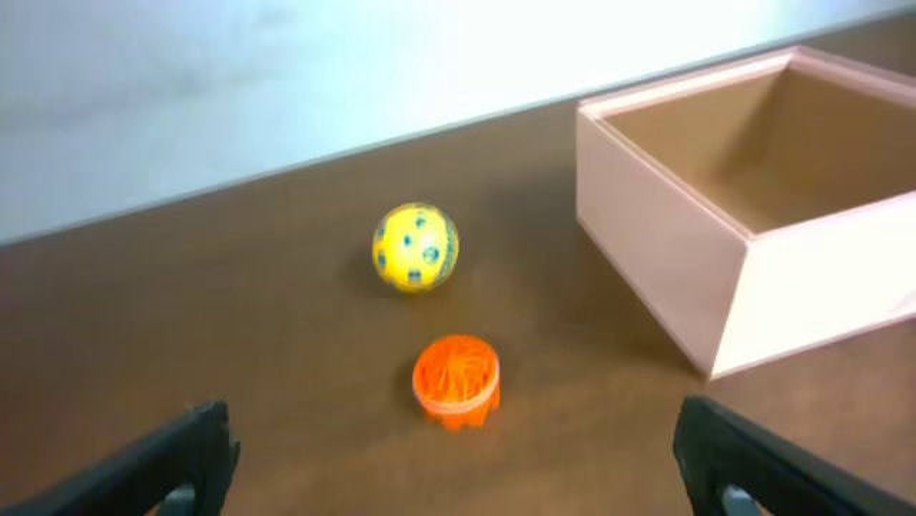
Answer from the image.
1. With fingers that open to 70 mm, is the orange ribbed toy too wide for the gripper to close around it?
No
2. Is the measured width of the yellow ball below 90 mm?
Yes
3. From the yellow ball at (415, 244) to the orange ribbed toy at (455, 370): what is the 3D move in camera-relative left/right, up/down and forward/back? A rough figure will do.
Right: 29 mm, then down: 76 mm, then back: 57 mm
